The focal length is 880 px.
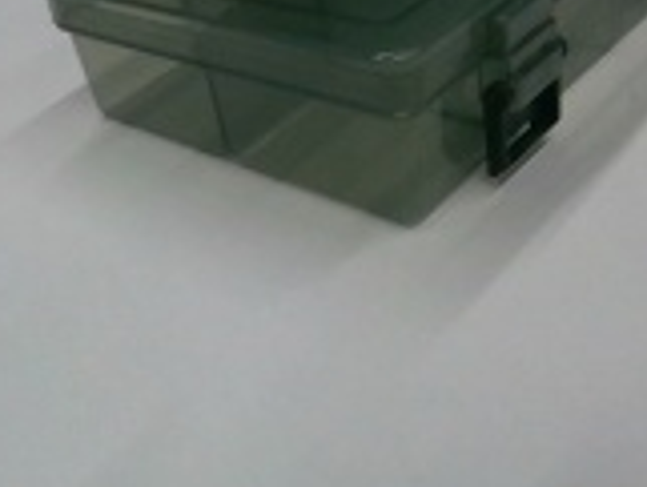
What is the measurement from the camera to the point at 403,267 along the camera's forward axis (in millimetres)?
209

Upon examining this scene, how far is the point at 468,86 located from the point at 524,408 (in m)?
0.078

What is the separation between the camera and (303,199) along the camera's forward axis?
23.6 centimetres

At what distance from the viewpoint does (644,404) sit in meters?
0.168

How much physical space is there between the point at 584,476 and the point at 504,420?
0.061 feet

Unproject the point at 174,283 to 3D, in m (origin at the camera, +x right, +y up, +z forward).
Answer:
(-0.037, -0.010, 0.216)

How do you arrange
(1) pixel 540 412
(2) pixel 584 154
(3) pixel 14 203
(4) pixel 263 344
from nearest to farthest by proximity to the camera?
(1) pixel 540 412, (4) pixel 263 344, (2) pixel 584 154, (3) pixel 14 203

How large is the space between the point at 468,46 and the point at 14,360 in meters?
0.127

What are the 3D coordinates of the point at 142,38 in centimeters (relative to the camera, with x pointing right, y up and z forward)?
(-5.0, 5.5, 23.9)

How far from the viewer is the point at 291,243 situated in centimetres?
22.3

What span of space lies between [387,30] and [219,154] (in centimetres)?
7.3

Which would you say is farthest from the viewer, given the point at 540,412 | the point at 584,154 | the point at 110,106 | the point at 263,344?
the point at 110,106

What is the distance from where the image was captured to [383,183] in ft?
0.713

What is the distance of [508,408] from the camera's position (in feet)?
0.561

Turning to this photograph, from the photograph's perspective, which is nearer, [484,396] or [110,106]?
[484,396]

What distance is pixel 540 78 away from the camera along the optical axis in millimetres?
220

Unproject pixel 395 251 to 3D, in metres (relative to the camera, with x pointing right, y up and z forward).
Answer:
(0.017, -0.002, 0.214)

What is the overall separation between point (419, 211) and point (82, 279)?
87 millimetres

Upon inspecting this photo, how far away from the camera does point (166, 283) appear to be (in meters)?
0.217

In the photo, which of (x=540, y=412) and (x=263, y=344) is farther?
(x=263, y=344)

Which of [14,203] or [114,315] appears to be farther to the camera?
[14,203]

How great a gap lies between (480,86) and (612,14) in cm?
7.2

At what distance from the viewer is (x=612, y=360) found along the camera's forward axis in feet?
0.583
